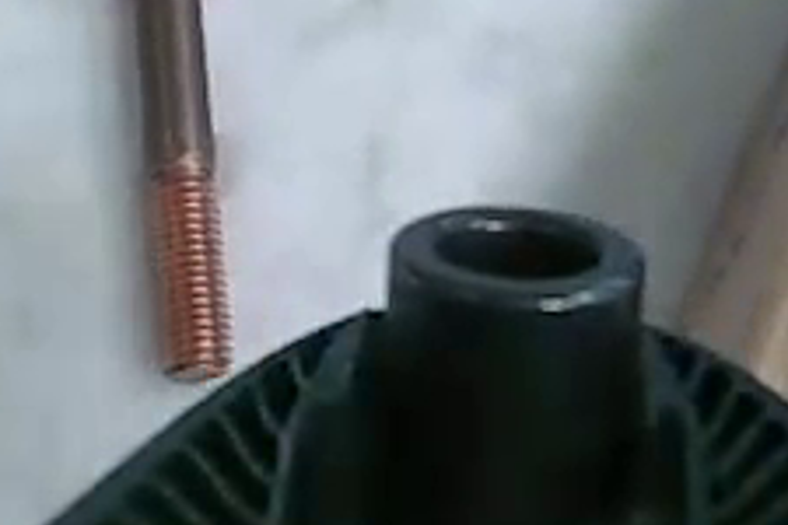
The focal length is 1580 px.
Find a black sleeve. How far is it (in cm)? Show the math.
Position in the image: (513, 512)
Edges: (375, 458), (633, 482)
Span in the image = √((633 - 375)² + (482 - 458)²) = 259 px
Actual span ≈ 2.0 cm
Depth = focal length · actual span / span in the image = 1580 · 2.0 / 259 = 12.2 cm
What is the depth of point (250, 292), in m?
0.220
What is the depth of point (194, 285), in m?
0.211
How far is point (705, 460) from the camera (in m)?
0.112
